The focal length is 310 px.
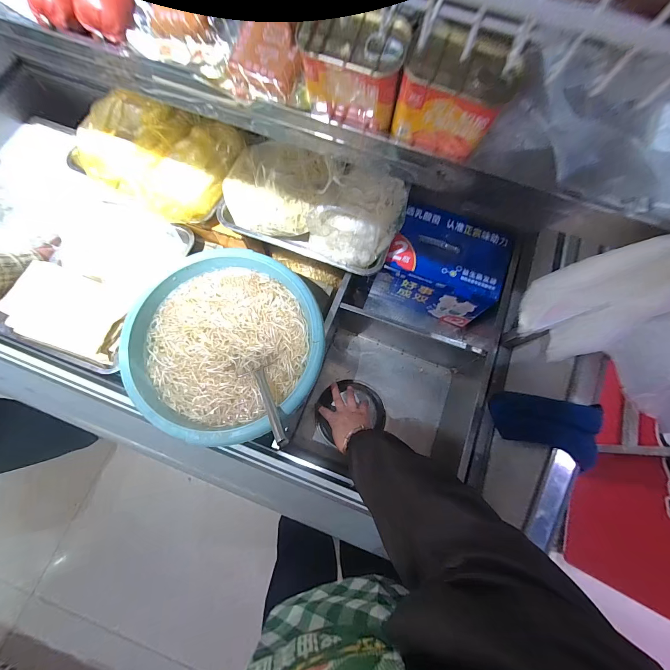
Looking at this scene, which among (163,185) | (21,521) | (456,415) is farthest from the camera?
(21,521)

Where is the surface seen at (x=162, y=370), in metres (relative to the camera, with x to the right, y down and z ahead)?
(-0.338, 0.069, 0.608)

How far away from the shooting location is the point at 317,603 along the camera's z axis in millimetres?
571

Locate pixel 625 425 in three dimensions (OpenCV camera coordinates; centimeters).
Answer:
(88.4, 27.6, 94.3)

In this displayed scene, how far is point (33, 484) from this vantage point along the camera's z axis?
1.156m

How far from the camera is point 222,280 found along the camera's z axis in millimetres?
661

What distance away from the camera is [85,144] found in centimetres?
68.7

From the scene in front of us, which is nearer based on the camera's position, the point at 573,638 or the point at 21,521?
the point at 573,638

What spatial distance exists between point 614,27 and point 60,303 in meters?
0.969

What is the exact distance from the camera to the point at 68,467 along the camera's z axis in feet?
3.861

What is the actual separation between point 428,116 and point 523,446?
1.678ft

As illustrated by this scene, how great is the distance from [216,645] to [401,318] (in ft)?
4.060

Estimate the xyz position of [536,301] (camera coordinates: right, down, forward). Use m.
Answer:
(0.265, -0.044, 0.407)

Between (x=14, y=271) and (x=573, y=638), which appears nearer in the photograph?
(x=573, y=638)

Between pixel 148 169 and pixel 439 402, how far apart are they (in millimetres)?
891

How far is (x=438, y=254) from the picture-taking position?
743 mm

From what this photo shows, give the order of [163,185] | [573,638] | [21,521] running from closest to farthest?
[573,638]
[163,185]
[21,521]

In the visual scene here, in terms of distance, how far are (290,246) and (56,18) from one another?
1.464ft

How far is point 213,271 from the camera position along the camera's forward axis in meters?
0.662

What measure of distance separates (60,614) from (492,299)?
1.740 metres

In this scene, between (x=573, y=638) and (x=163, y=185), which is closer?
(x=573, y=638)

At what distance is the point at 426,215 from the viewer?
0.766 meters

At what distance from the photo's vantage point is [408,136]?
0.325 m
